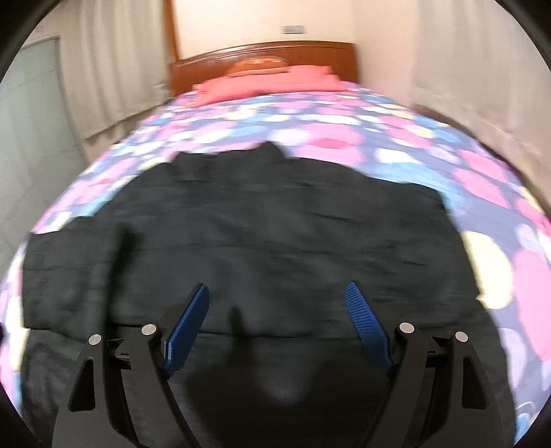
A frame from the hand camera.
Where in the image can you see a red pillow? column 269, row 84
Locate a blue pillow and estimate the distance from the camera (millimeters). Not found.
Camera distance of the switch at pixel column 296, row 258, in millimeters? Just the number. No switch in this image.
